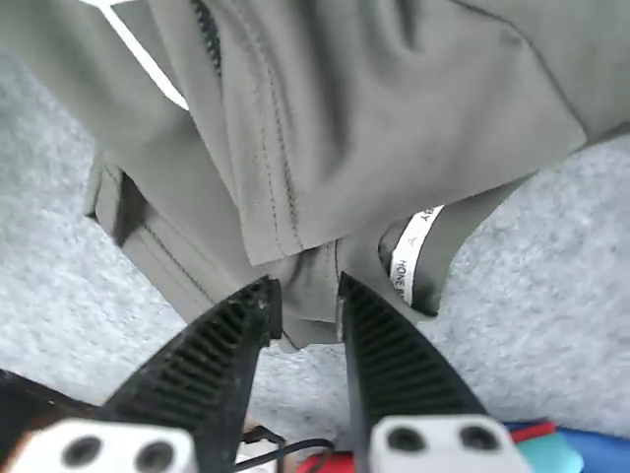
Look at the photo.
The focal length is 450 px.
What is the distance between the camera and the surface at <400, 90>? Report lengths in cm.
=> Approximately 13.9cm.
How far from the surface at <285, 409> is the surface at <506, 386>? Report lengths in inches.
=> 4.6in or so.
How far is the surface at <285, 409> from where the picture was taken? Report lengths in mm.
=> 250mm, roughly.
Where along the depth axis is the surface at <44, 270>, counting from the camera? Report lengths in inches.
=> The camera is 8.2in from the surface at <44, 270>.
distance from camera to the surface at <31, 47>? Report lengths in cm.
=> 14.3cm, roughly.
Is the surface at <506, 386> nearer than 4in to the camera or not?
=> no
